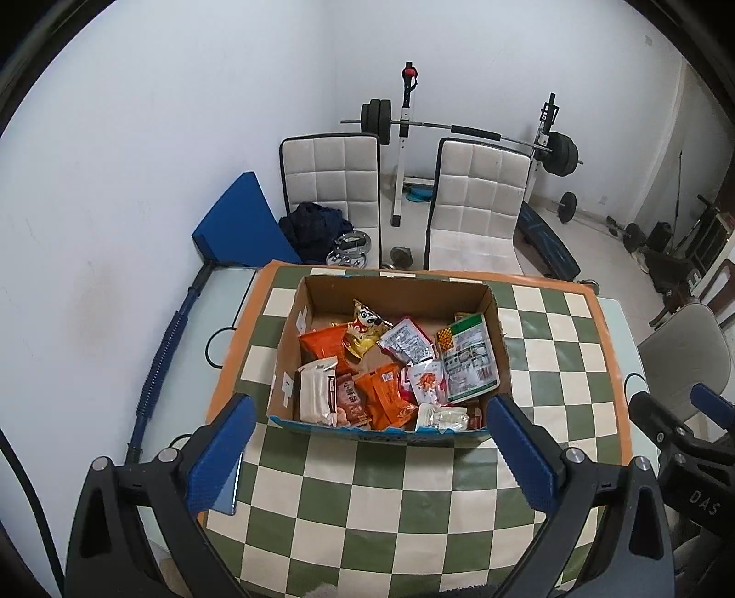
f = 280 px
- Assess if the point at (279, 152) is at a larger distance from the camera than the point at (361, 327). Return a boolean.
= True
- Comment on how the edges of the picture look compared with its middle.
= The corners are dark and the view bends as if through a wide-angle lens.
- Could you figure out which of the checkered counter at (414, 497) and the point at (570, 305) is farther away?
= point at (570, 305)
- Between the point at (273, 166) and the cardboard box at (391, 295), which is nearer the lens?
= cardboard box at (391, 295)
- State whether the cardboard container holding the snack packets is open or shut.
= It is open at the top.
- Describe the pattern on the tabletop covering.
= Green and cream checks
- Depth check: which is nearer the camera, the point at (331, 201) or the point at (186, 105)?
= point at (186, 105)
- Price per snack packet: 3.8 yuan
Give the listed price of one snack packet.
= One snack packet is listed at 3.8 yuan.
